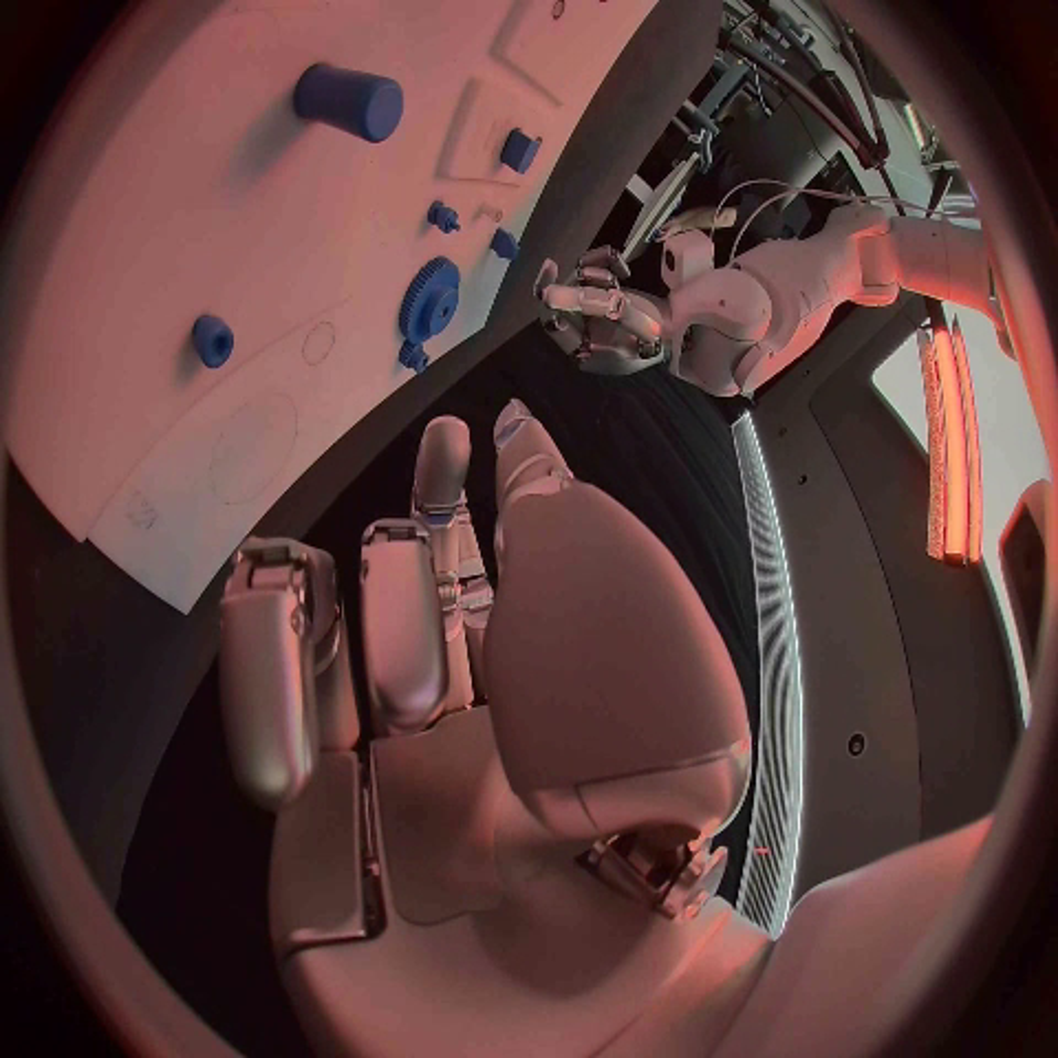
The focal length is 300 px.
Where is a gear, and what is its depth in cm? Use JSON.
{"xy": [430, 294], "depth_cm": 18.8}
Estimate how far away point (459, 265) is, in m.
0.21
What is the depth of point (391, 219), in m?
0.12
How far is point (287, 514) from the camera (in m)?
0.20
